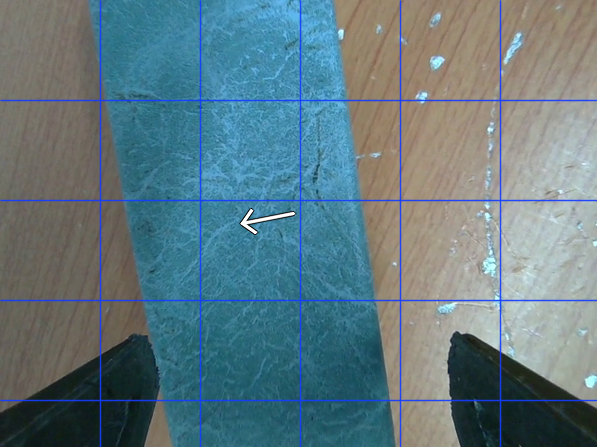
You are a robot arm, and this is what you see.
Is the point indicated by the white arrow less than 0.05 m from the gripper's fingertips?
yes
